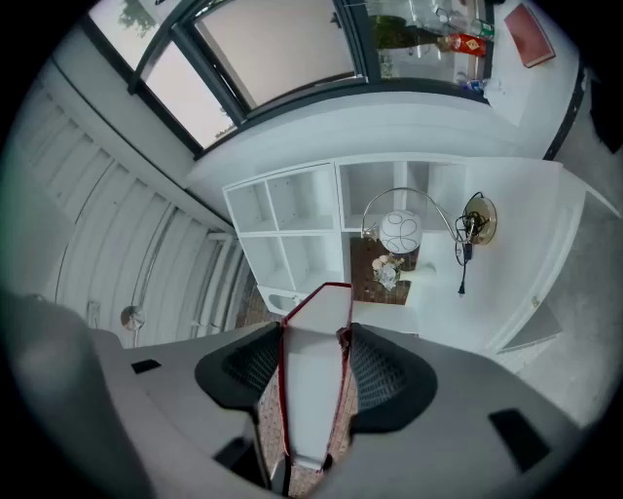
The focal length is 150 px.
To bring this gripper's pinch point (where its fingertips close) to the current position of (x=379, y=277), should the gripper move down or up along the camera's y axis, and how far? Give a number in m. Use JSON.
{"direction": "down", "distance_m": 0.112}

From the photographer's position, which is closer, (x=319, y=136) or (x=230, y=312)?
(x=319, y=136)

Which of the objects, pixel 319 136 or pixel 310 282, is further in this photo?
pixel 310 282

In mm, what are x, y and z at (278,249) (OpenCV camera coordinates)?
(-287, -7, 1187)

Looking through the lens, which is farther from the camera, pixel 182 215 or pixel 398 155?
pixel 182 215

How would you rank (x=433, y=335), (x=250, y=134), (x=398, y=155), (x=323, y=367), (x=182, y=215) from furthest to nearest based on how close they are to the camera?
(x=182, y=215) > (x=250, y=134) > (x=433, y=335) > (x=398, y=155) > (x=323, y=367)

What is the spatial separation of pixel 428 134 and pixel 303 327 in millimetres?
898

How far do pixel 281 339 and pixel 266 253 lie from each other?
43.53 inches

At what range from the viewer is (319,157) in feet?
2.463

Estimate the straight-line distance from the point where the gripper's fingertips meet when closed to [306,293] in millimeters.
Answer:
879

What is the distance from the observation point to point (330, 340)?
9.9 cm

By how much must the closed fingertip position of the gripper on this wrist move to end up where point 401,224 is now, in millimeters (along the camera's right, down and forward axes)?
(259, -126, 280)

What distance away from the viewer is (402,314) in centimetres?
95.8

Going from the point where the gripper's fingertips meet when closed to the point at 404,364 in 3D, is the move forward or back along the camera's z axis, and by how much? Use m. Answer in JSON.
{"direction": "back", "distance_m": 0.054}

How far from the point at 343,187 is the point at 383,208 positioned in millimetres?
415

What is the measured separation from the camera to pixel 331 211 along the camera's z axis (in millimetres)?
916

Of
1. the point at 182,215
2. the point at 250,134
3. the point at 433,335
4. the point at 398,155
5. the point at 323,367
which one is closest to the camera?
the point at 323,367

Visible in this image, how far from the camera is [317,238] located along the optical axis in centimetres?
102.5

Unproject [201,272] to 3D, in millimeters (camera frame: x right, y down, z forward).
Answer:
(-1437, 289, 1621)

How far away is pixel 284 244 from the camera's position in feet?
2.765

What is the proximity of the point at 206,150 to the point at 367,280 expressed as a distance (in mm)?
1957

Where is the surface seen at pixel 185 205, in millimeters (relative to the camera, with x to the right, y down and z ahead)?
(-1406, -490, 1278)

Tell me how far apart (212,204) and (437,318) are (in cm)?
217.3

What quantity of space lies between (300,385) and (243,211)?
1019mm

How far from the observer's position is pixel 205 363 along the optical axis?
0.048m

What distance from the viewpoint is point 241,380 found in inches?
2.42

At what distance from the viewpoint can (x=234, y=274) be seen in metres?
1.604
